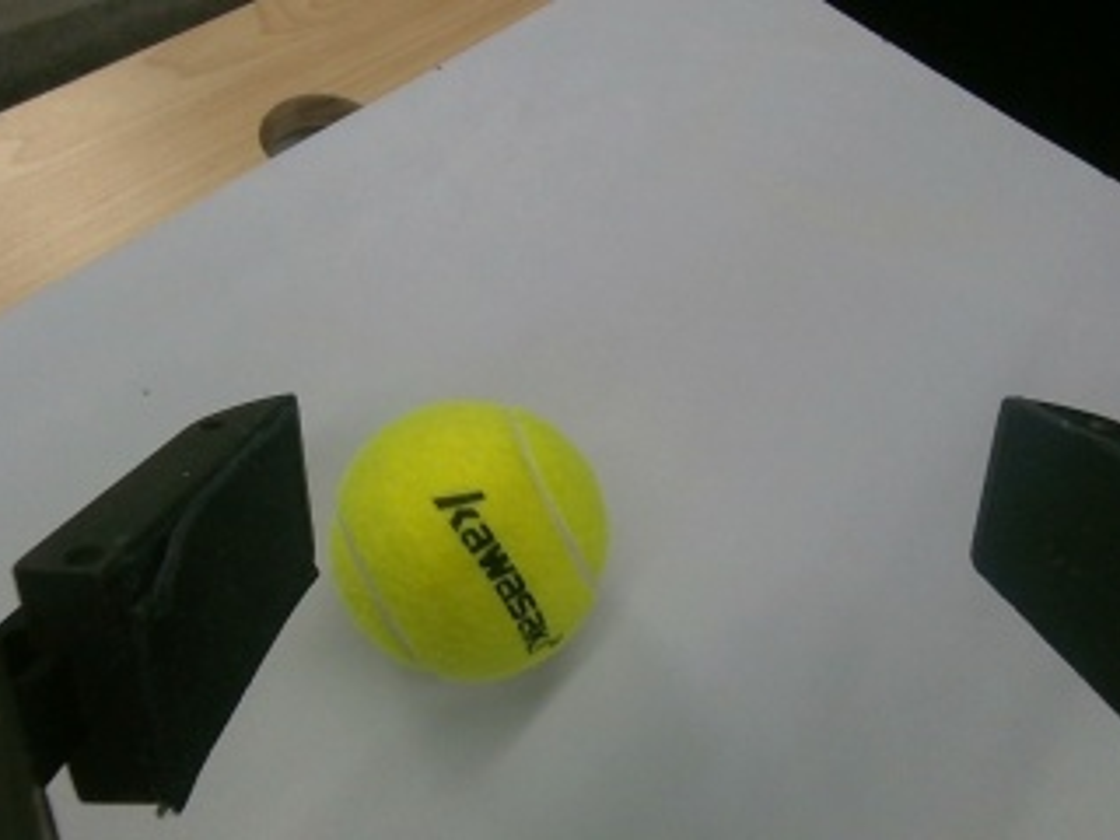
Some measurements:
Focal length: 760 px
Quick check: width of the tennis ball at (467,523), in mm? Answer in JSON. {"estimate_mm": 60}
Where along the depth axis is the tennis ball at (467,523), counting from the camera, in mm? Answer in JSON. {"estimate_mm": 156}
